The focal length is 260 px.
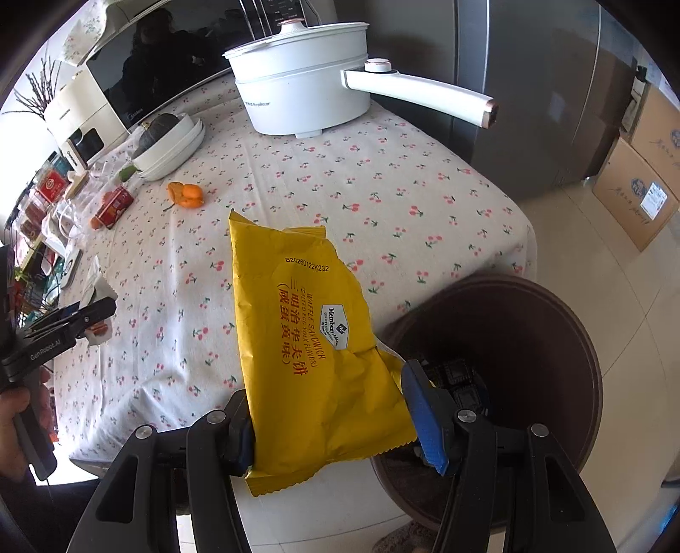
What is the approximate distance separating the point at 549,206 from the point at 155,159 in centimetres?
101.8

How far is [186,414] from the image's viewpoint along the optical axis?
0.677ft

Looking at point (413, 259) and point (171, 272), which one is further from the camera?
point (171, 272)

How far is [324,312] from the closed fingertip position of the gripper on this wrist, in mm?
36

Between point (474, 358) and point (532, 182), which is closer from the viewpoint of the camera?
point (474, 358)

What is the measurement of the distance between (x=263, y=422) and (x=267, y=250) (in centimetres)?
6.9

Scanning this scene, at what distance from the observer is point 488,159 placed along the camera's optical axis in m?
0.399

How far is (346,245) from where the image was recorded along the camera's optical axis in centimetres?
23.9

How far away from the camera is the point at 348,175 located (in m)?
0.291

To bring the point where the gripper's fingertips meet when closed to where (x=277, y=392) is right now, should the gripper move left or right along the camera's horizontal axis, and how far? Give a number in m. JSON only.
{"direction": "left", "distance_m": 0.023}

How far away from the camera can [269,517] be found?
1.271ft

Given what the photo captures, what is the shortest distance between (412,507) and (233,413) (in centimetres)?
18.4

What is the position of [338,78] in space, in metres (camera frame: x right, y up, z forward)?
(-0.004, 0.310, 0.272)

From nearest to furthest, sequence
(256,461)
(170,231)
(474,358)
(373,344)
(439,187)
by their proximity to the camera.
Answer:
(256,461) → (373,344) → (439,187) → (170,231) → (474,358)

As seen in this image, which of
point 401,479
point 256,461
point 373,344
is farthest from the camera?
point 401,479

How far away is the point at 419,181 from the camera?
0.270m

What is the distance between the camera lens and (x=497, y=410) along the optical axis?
1.243 feet

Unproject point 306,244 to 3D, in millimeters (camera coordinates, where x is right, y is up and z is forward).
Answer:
(-17, 26, 123)

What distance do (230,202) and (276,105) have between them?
16.4 cm

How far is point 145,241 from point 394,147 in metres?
0.399

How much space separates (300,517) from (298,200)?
56.2 centimetres

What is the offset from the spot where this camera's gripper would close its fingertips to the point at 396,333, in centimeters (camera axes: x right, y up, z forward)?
(4.7, 0.7, 9.3)

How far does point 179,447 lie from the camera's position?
6.1 cm

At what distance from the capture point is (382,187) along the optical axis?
0.272 meters

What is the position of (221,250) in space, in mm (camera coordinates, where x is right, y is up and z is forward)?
(-133, 54, 264)

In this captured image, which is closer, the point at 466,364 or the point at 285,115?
the point at 285,115

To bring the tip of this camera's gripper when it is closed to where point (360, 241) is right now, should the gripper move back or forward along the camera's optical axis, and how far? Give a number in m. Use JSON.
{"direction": "forward", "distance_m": 0.110}
